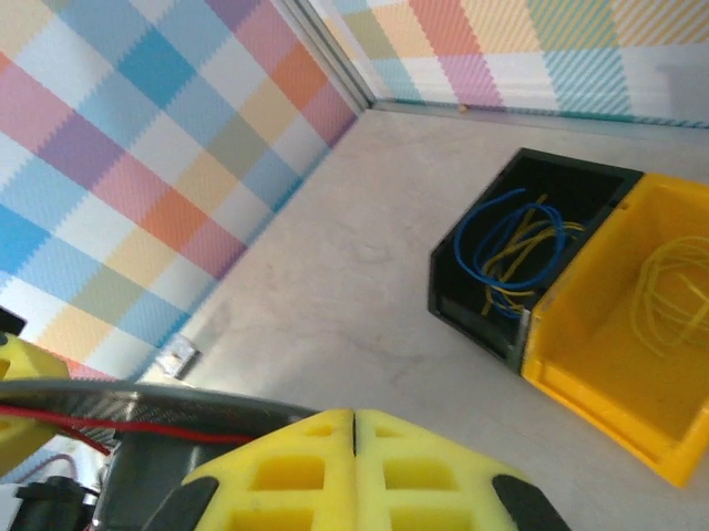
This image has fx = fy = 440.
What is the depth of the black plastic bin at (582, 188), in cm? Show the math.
True size ≈ 18.2 cm
Opposite edges: (463, 332), (571, 158)
Apparent size = √((571 - 463)² + (332 - 158)²) = 205 px
Depth = focal length · true size / apparent size = 440 · 18.2 / 205 = 39.1 cm
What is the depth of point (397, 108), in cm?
79.6
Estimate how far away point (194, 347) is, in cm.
71.2
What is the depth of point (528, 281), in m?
0.385
